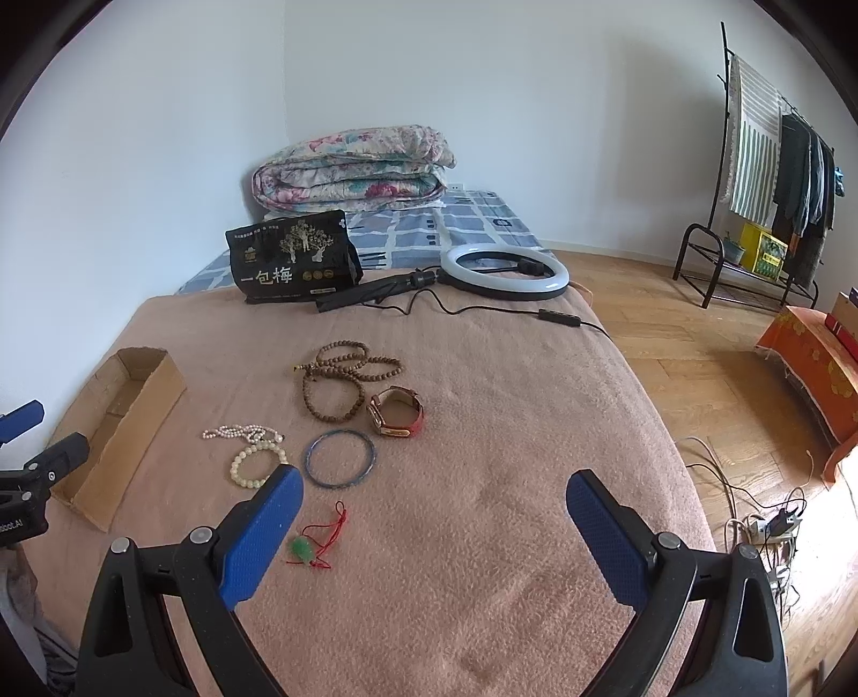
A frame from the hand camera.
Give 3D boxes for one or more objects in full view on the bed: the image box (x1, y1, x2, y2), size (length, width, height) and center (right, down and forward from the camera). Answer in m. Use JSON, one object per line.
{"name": "red watch", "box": [367, 386, 424, 438], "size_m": [0.058, 0.056, 0.017], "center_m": [-0.035, 0.067, 0.339]}

